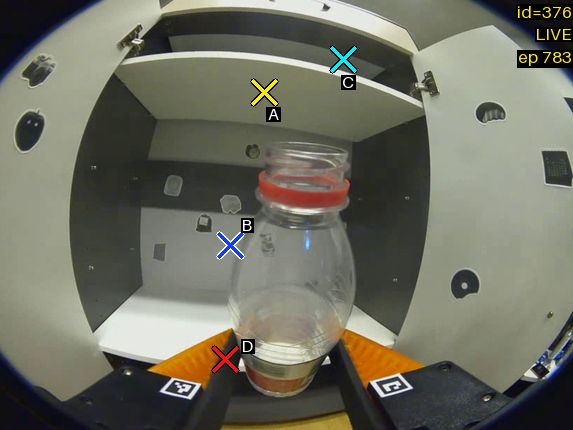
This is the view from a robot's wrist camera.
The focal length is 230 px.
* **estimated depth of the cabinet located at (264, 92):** 32.6 cm
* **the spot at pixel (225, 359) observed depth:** 9.5 cm
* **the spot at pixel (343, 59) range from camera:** 36.5 cm
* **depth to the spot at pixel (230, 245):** 48.7 cm
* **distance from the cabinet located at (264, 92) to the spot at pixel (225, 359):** 39.9 cm
